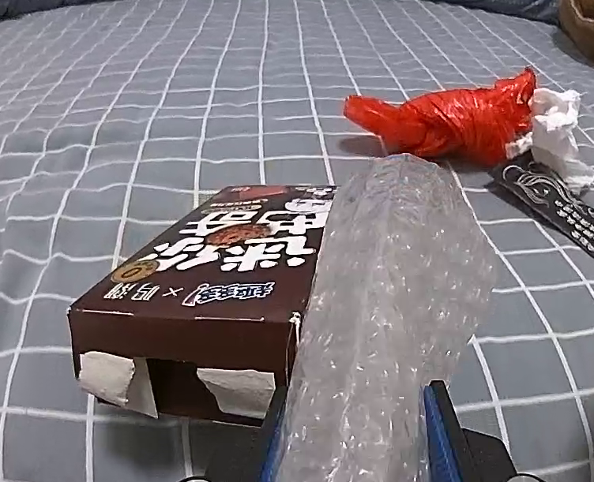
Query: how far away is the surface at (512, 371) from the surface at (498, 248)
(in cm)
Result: About 10.6 cm.
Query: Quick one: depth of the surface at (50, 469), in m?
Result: About 0.186 m.
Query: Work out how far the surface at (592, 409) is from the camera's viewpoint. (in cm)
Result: About 20.9 cm.
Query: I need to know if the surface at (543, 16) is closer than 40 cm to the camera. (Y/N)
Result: N.
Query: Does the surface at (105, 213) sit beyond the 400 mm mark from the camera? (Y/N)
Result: N.
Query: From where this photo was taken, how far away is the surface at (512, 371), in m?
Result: About 0.222 m.
